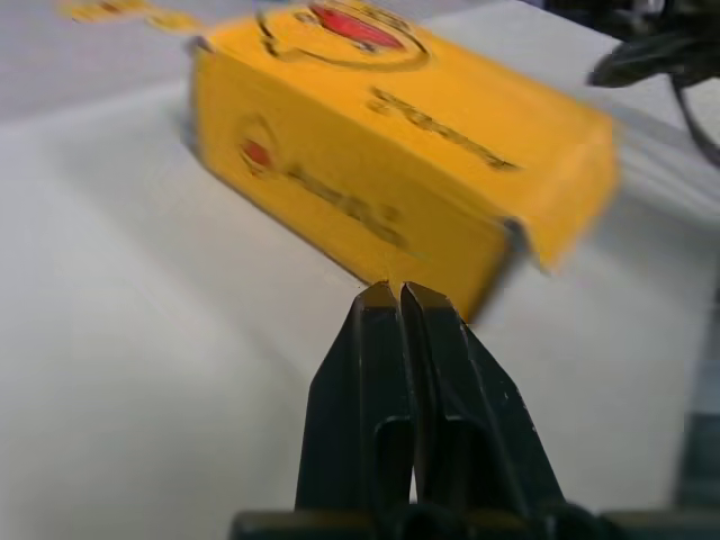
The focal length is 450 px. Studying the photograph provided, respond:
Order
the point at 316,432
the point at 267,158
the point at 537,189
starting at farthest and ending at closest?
the point at 267,158 > the point at 537,189 > the point at 316,432

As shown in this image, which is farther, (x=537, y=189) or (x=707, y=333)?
(x=707, y=333)

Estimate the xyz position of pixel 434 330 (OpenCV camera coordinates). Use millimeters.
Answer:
(12, 10, 74)

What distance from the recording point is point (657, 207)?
329mm

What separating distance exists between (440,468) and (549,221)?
0.465ft

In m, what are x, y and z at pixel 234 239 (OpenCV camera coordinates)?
(-0.063, -0.017, 0.223)

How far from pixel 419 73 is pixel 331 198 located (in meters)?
0.083

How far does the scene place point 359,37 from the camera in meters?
0.246

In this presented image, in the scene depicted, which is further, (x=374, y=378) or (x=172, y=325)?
(x=172, y=325)

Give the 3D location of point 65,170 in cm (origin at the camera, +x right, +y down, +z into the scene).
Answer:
(-15.6, -5.4, 23.1)

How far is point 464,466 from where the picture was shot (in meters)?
0.063

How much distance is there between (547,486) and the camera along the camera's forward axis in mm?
57

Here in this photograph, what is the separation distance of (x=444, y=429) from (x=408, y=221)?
0.438 ft

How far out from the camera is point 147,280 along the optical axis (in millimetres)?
195

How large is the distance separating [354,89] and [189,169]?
0.362ft

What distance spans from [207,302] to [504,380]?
0.153 meters

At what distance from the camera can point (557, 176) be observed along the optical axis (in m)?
0.187

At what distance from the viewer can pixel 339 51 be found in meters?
0.228

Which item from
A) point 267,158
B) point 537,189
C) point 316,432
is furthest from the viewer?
point 267,158

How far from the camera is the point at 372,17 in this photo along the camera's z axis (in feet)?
0.892

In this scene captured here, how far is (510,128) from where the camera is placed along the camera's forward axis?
20.5cm

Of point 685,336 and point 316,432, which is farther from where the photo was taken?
point 685,336
